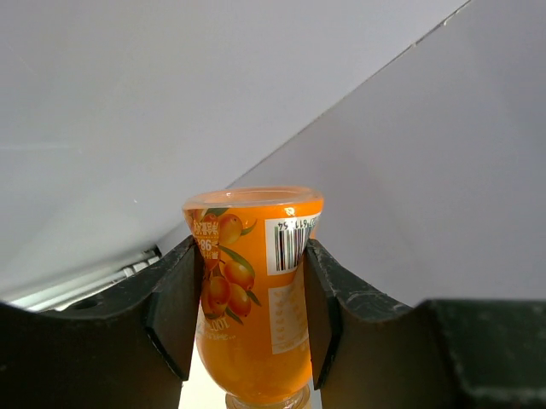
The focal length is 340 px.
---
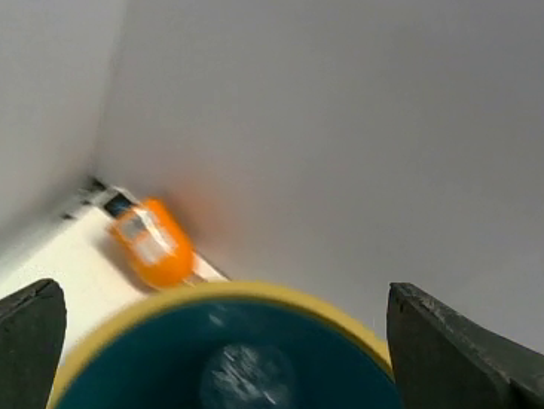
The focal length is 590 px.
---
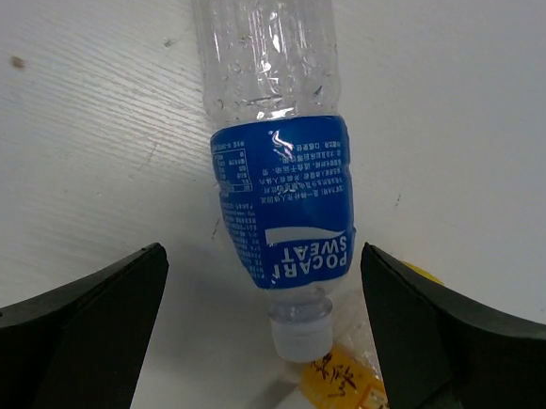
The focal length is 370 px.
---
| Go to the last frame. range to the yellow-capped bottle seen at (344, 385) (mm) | 175 |
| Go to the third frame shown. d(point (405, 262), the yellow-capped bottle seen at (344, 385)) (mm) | 88 |
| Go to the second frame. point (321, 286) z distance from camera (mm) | 569 |
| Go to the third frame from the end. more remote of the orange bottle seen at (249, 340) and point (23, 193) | point (23, 193) |
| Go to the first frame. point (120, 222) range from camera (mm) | 379 |
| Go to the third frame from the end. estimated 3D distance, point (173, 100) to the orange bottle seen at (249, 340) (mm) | 156 |
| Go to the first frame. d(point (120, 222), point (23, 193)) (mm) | 163 |
